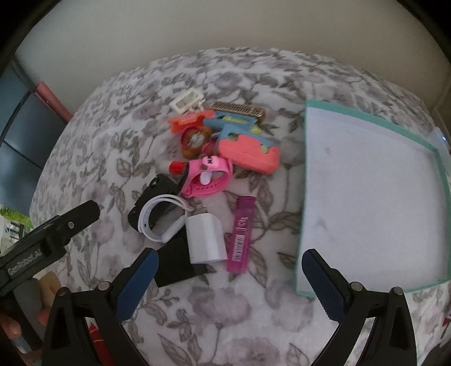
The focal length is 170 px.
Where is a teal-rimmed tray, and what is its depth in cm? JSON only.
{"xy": [366, 115], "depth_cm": 16.9}
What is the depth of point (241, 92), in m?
0.254
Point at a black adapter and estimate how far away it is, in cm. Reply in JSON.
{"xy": [175, 267], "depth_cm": 15.3}
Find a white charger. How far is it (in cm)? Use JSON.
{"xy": [207, 239], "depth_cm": 14.4}
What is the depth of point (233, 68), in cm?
29.3
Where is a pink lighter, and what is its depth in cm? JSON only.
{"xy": [241, 235], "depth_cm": 16.9}
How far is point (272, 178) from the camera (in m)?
0.195
